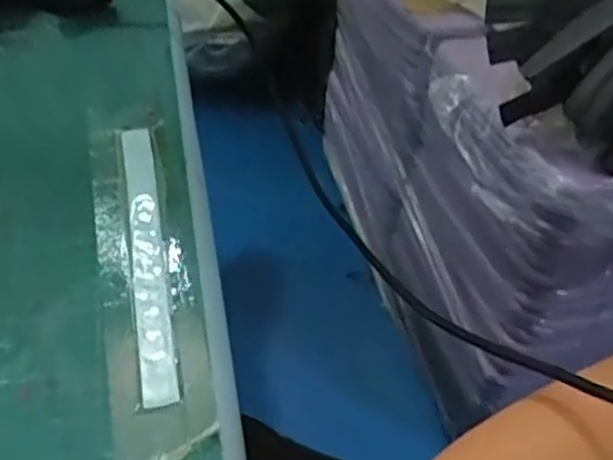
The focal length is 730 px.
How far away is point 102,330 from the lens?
16.04 inches

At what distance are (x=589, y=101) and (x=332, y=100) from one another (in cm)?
67.8

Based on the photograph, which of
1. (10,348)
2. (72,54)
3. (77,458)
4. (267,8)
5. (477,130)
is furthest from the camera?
(267,8)

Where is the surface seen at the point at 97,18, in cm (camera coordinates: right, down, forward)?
(-17.2, -17.4, 59.6)

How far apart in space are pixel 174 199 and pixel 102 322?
0.316 feet

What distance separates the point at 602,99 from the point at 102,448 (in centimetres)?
66.8

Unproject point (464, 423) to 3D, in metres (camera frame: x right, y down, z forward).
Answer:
(0.222, 0.273, 1.051)

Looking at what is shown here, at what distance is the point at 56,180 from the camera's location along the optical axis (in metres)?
0.481

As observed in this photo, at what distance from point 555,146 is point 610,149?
7.2 cm

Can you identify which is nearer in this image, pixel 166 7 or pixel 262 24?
pixel 166 7

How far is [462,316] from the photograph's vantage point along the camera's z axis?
105.8 cm

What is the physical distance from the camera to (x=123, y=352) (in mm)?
397

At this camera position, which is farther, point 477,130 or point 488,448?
point 477,130

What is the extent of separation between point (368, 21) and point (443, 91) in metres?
0.262

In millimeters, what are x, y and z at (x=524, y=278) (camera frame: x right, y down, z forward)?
(272, 61, 934)

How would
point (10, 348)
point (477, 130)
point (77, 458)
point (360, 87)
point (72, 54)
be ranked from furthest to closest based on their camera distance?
point (360, 87) → point (477, 130) → point (72, 54) → point (10, 348) → point (77, 458)

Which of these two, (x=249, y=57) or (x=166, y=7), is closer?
(x=166, y=7)

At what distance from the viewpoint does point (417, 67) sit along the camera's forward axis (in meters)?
1.107

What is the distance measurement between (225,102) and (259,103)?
7.9 cm

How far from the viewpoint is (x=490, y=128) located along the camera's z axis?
93.5cm

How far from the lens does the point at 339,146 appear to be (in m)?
1.420

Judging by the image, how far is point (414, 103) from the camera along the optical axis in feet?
3.641

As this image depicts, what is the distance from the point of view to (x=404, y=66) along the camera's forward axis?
114.9 centimetres
